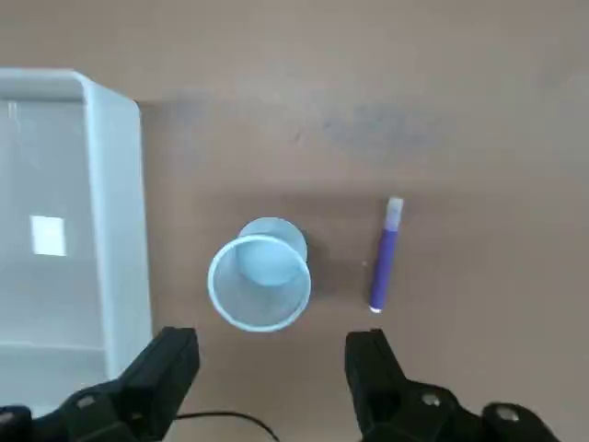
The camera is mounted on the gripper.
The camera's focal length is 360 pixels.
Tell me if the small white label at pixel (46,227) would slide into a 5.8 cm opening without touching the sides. Yes.
